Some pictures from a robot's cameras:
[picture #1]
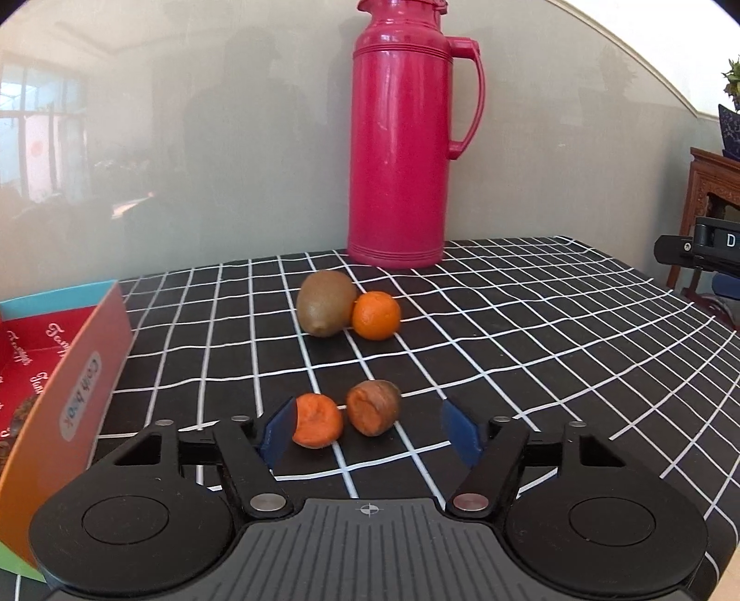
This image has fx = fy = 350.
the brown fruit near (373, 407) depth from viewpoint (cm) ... 17.6
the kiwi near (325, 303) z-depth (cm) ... 26.1
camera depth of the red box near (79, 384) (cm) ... 15.0
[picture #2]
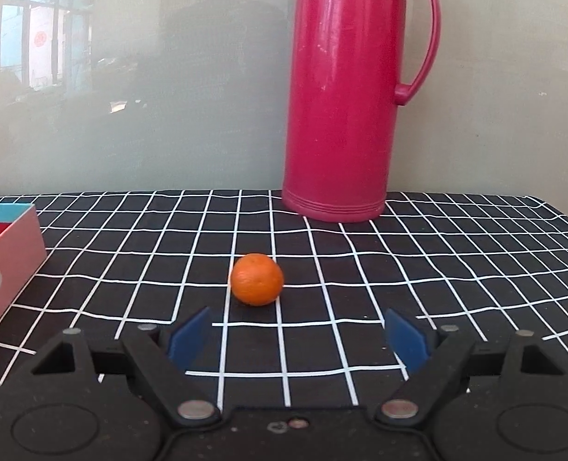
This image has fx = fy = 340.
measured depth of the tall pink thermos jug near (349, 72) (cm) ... 32.8
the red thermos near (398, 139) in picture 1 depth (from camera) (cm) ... 36.0
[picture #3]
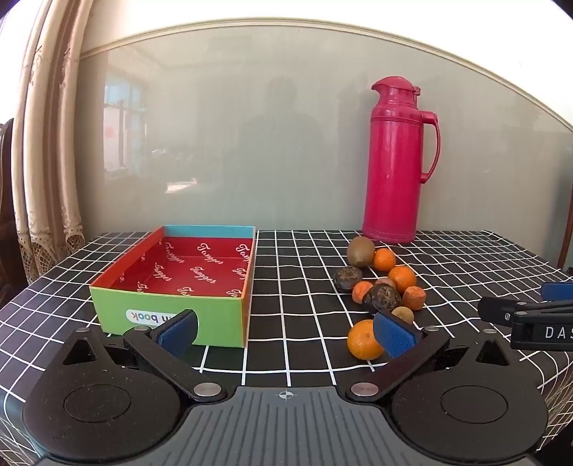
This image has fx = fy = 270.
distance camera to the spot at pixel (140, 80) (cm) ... 51.5
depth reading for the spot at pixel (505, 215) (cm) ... 70.0
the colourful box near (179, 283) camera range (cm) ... 35.7
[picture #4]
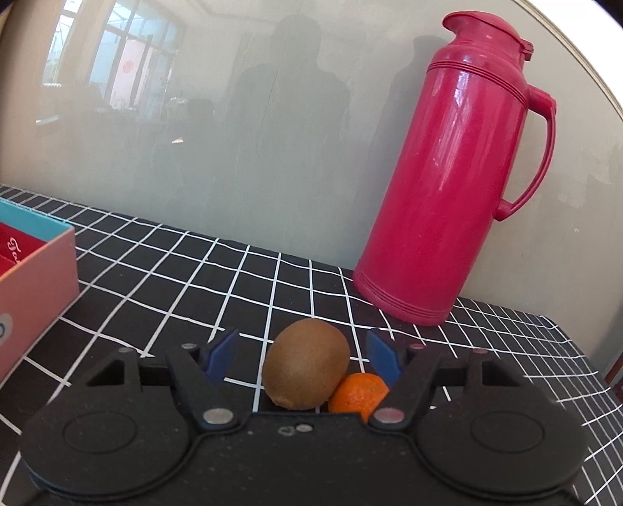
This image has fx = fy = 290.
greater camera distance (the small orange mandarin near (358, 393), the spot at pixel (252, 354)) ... spot at pixel (252, 354)
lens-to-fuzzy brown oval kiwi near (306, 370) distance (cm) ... 14.9
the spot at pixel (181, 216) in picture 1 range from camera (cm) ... 41.4
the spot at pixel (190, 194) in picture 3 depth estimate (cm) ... 62.4
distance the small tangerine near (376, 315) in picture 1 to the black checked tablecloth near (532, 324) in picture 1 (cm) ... 15.8
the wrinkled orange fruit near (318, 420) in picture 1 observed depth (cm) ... 17.3
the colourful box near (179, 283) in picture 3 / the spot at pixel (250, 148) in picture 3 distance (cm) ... 38.0
